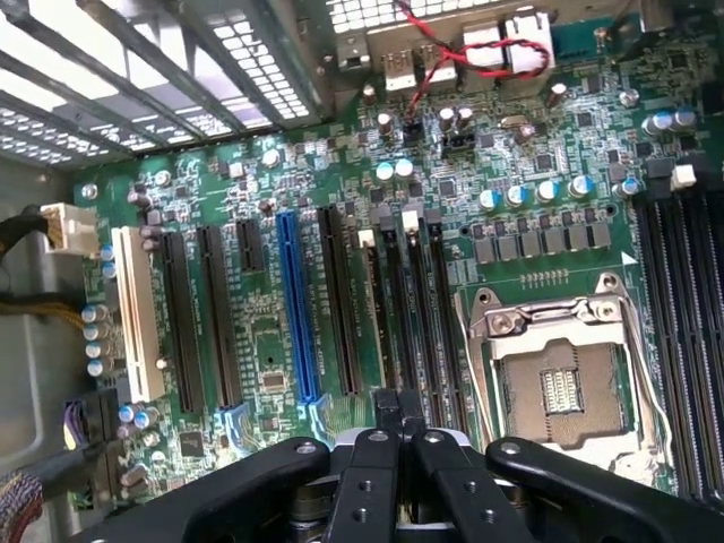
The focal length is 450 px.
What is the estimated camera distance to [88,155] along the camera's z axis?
0.715 feet

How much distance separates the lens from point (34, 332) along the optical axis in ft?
0.68

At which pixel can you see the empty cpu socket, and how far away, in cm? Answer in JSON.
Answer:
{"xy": [560, 390], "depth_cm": 20.2}

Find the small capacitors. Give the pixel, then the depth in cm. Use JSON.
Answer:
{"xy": [544, 190], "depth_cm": 19.8}

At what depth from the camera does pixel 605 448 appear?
0.20 metres

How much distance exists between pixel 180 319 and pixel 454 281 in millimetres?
135

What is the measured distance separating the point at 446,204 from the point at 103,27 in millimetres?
147

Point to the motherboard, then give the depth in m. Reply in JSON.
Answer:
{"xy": [532, 216], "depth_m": 0.206}

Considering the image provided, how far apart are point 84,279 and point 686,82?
1.011 ft

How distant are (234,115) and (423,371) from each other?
146 mm

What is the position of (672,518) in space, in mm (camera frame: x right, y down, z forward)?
(54, 42, 76)

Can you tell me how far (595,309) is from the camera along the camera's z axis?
197mm

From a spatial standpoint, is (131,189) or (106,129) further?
(131,189)

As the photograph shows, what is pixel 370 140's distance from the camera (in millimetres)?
216

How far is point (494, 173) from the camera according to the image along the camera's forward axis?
20.9 centimetres

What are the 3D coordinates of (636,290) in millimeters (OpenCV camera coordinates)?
(125, 6, 200)

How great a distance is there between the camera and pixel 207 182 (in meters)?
0.23

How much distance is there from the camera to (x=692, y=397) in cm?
19.3

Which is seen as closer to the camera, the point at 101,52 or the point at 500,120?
the point at 101,52
